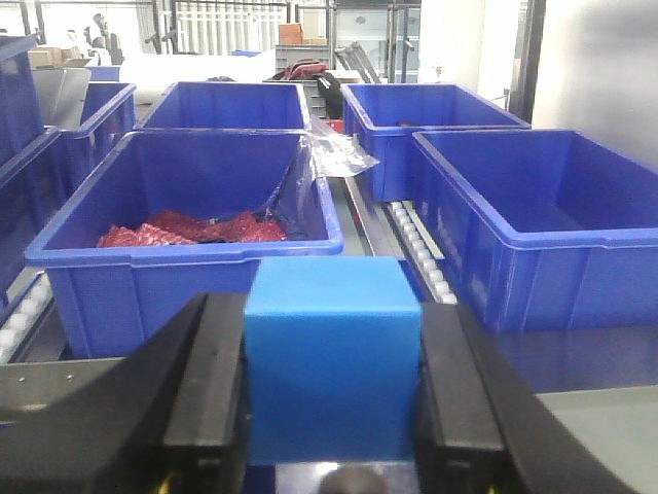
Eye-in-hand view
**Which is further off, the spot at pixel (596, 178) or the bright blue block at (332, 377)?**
spot at pixel (596, 178)

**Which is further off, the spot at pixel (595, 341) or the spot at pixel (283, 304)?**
spot at pixel (595, 341)

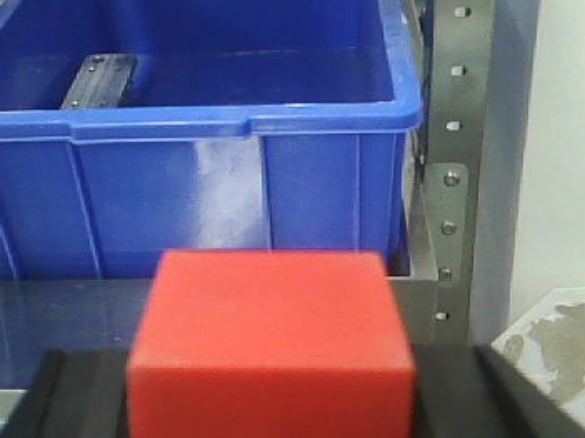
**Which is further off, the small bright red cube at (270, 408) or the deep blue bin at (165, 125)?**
deep blue bin

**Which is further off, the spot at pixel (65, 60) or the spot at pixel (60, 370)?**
spot at pixel (65, 60)

